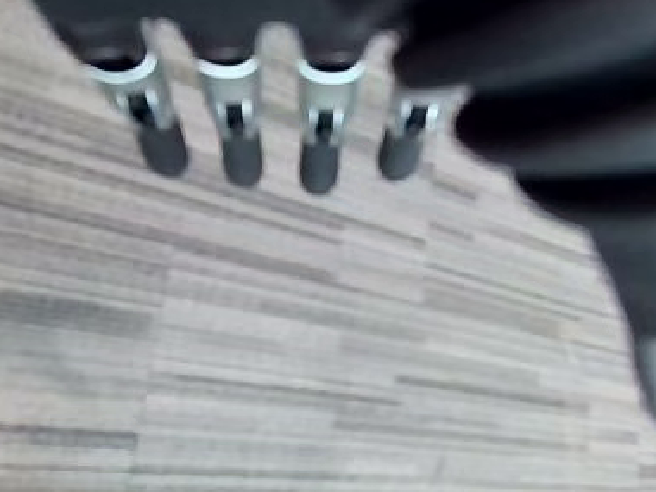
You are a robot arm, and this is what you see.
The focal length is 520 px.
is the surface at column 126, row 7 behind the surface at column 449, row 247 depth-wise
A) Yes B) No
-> B
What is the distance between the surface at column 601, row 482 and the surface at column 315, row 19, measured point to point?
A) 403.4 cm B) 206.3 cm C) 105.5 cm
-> C
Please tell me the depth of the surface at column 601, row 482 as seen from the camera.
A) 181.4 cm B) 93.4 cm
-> B
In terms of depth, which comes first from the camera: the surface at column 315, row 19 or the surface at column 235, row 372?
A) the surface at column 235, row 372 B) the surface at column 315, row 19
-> B
